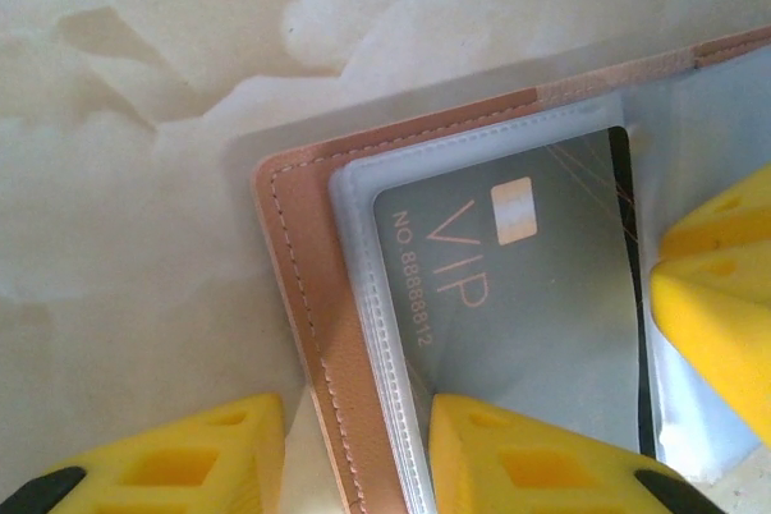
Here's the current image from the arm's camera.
Need to know: does aligning with the grey VIP card require a leftward move of the jaws? no
In the eye-in-hand camera, how far vertically is the grey VIP card from the gripper's approach line? [mm] Just the number. Use signs: + is down. -25
From the tips of the fingers, how far forward along the approach axis is the grey VIP card? [mm] Just the number. 13
